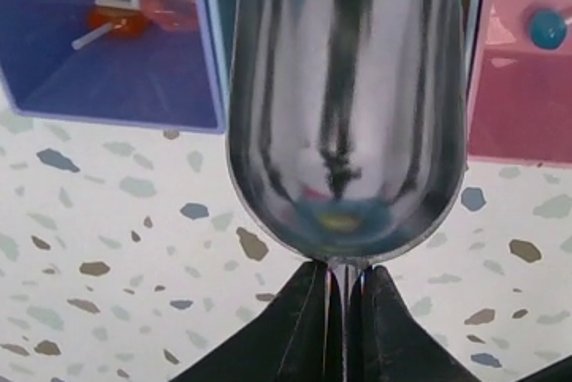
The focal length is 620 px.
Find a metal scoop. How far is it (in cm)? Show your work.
Position in the image: (346, 108)
Opposite edges: (233, 69), (465, 69)
Apparent span = 465 - 233 = 232 px
True span ~ 5.2 cm
Distance from the camera = focal length * true span / apparent span = 620 * 5.2 / 232 = 13.9 cm
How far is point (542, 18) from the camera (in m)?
0.228
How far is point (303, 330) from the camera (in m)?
0.102
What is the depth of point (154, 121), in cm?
20.2
